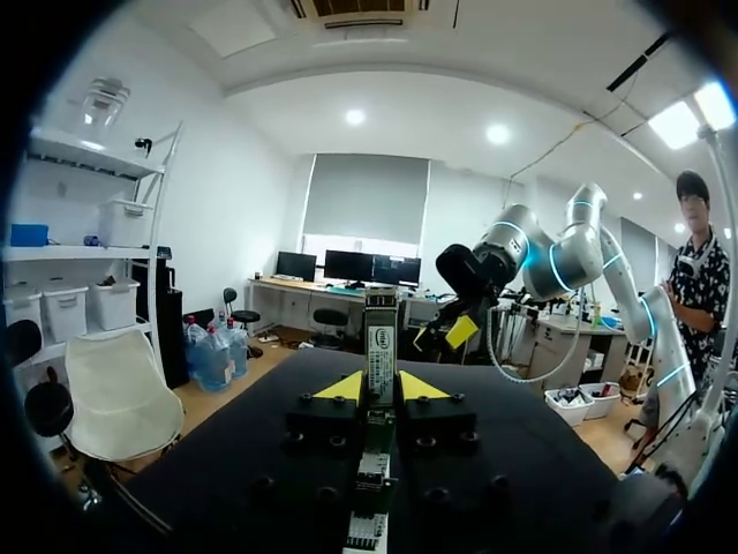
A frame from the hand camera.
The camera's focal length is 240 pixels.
Prompt: Which is farther away in this picture, the point at (510, 134) or the point at (249, 270)?
Response: the point at (249, 270)

Prompt: Distance from camera: which is greater, the point at (394, 474) or the point at (203, 154)?
Response: the point at (203, 154)

Prompt: Which object, the point at (209, 149) or the point at (411, 181), has more distance to the camera?
Response: the point at (411, 181)

Prompt: Measure the straight-line distance from the point at (249, 270) to the point at (209, 149).
Response: ~1.53 m

Prompt: What's the distance from my viewpoint to the point at (517, 163)?
Response: ~2.48 m

Prompt: How far from the point at (203, 154) is the point at (411, 181)?
Response: ~2.55 m

